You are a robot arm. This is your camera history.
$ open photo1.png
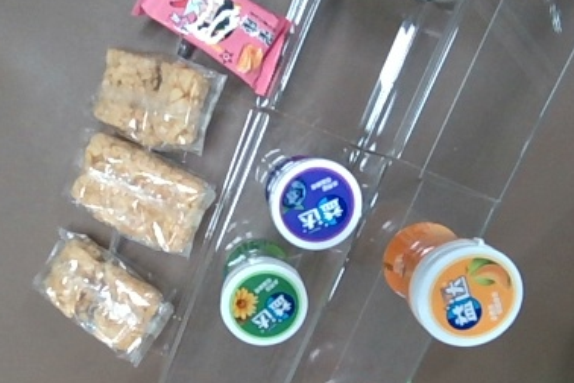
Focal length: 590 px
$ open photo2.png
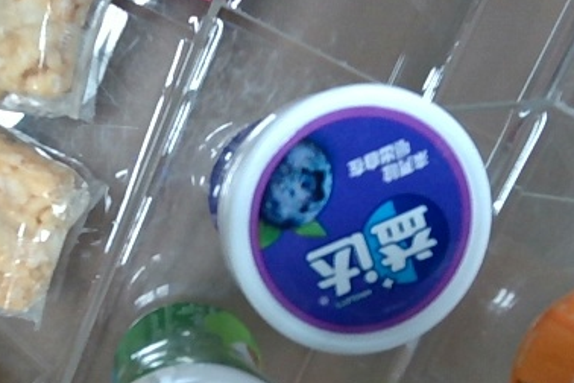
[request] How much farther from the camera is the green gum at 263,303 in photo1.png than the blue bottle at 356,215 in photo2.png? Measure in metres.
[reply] 0.251
